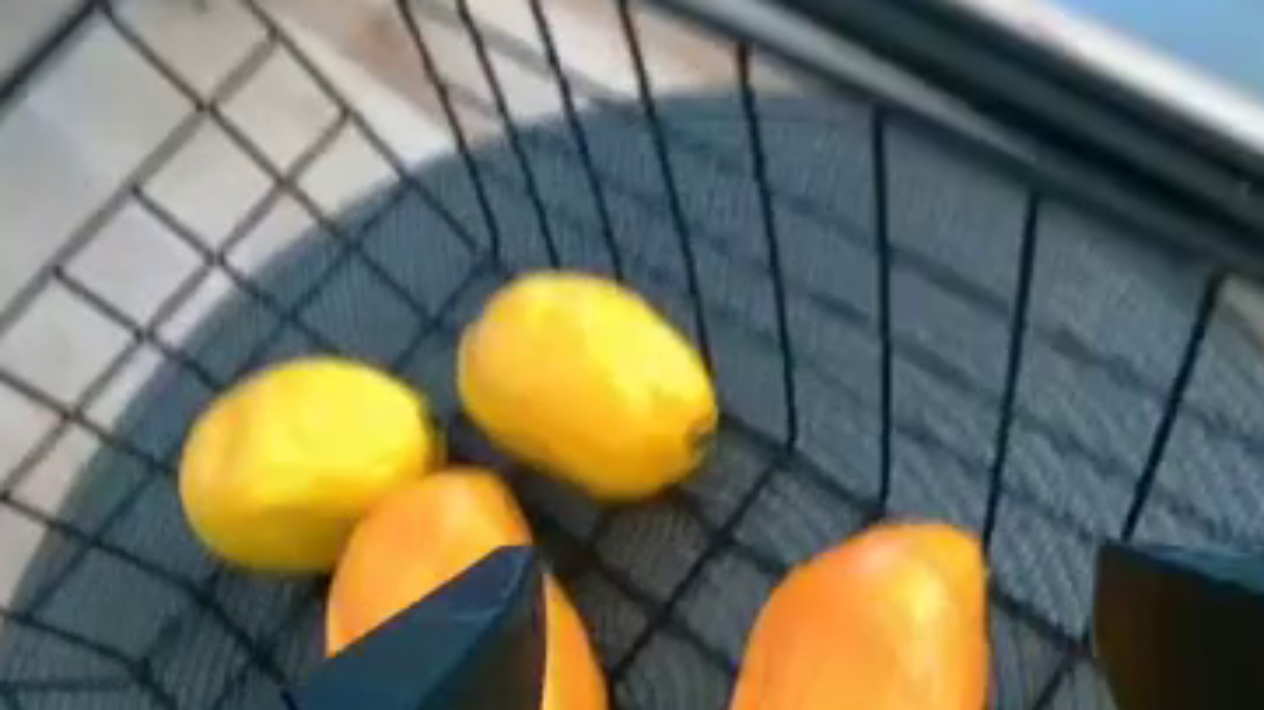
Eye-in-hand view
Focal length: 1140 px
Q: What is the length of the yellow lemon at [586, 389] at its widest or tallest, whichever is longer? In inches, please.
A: 2.6 inches
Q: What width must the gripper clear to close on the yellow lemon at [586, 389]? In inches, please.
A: 1.9 inches
